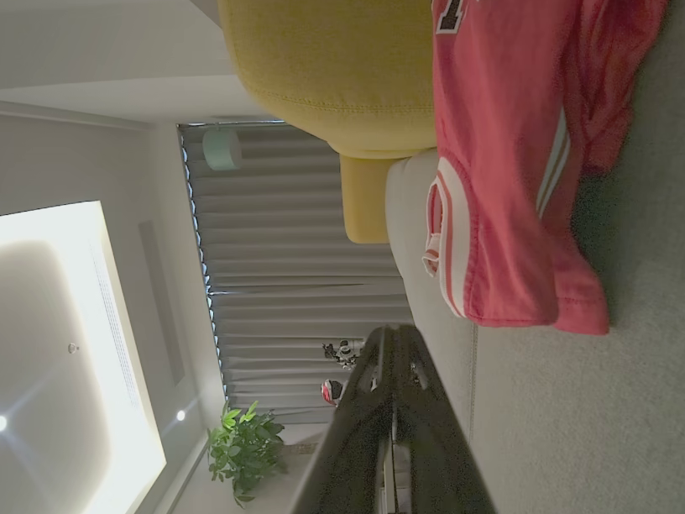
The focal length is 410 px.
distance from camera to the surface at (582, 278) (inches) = 6.7
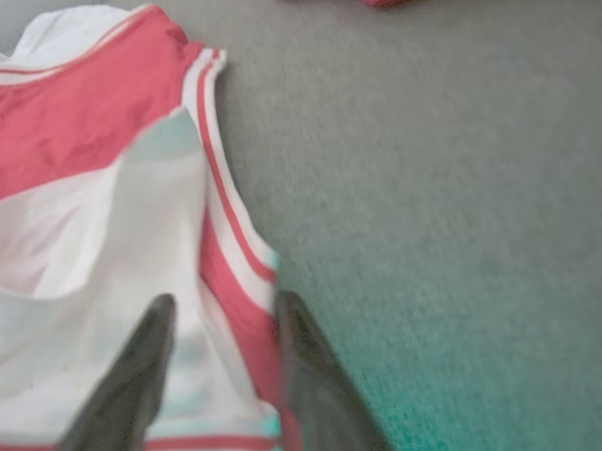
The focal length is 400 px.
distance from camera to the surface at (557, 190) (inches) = 5.3
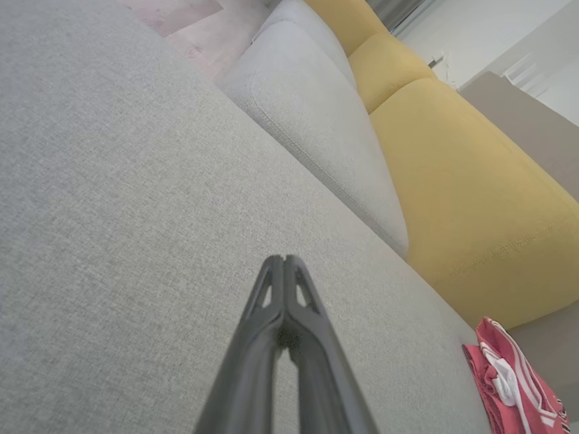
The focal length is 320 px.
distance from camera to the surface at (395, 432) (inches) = 10.2
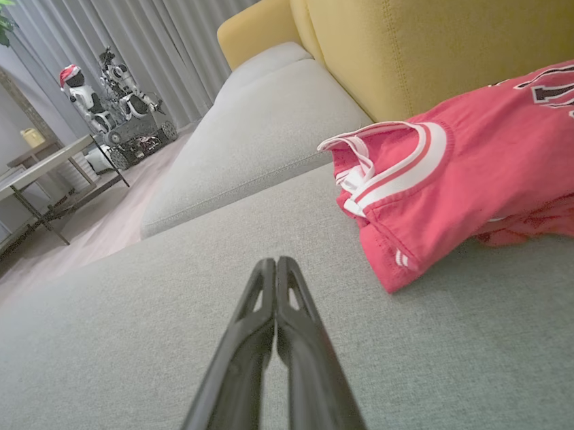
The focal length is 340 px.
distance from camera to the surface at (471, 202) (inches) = 7.5
